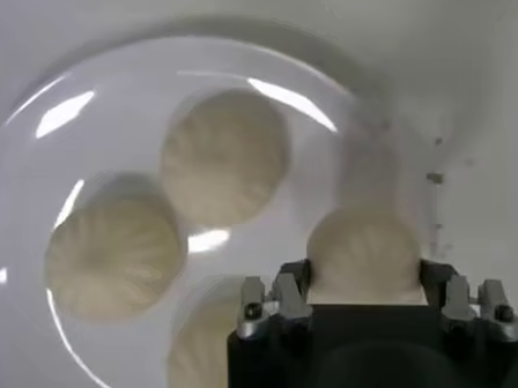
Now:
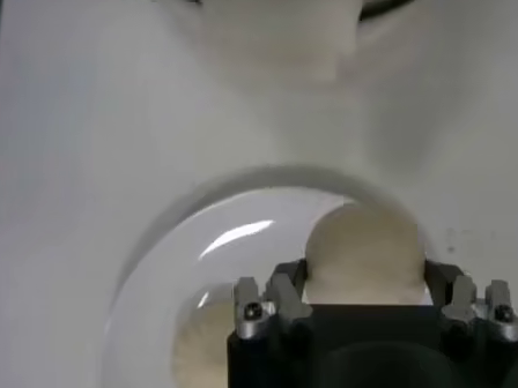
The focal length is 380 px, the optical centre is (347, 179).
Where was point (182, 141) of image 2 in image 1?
out of view
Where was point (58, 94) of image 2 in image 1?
out of view
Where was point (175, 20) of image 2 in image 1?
out of view
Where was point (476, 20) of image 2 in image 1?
out of view
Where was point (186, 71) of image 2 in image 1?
out of view
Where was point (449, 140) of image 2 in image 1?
[433, 21]
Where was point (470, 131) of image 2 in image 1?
[461, 12]
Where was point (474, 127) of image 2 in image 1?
[468, 8]
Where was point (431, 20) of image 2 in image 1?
out of view
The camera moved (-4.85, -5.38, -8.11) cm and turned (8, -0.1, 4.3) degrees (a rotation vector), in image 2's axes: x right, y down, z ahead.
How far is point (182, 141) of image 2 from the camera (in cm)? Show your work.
Match in image 1: out of view, so can't triangulate
Depth by eye: about 39.0 cm
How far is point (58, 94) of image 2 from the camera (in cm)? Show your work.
Match in image 1: out of view, so can't triangulate
Depth by eye: about 37.6 cm
